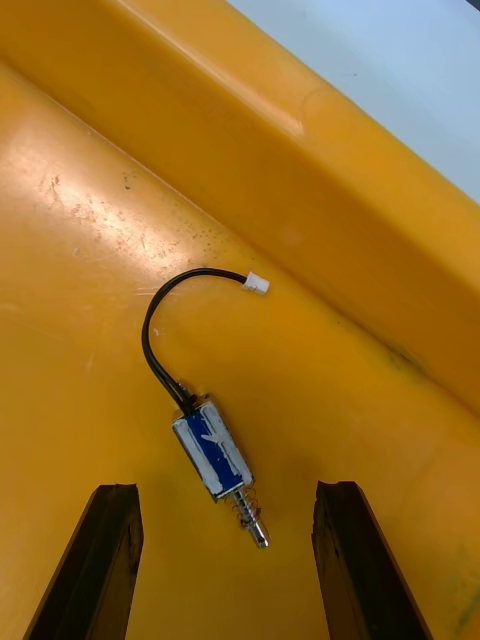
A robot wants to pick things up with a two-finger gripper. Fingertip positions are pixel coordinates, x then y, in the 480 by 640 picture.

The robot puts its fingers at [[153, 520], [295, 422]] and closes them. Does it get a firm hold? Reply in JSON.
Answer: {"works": true}

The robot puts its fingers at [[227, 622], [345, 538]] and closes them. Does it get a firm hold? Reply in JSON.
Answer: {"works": false, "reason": "misses"}

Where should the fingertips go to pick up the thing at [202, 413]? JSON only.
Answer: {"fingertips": [[159, 470], [258, 414]]}

